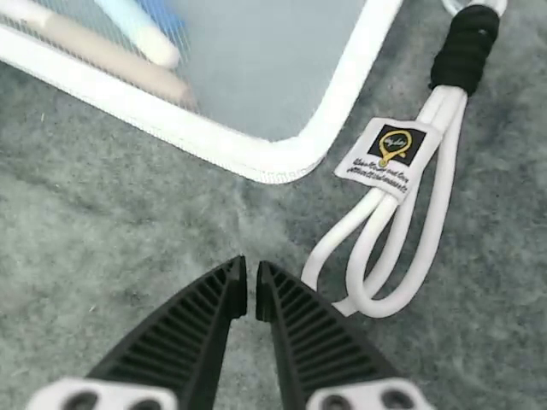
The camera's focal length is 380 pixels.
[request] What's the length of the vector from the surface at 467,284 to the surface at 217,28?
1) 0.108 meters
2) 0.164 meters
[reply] 2) 0.164 meters
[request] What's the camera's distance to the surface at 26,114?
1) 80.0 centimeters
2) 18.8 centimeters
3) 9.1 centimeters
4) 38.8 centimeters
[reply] 2) 18.8 centimeters
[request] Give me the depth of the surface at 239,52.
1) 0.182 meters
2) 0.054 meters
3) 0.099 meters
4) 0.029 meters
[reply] 1) 0.182 meters
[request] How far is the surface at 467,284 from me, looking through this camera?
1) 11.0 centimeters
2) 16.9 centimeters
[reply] 2) 16.9 centimeters
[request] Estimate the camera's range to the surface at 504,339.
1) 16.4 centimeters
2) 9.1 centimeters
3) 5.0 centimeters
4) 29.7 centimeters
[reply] 1) 16.4 centimeters
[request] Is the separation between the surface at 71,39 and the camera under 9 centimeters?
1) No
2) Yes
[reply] 1) No
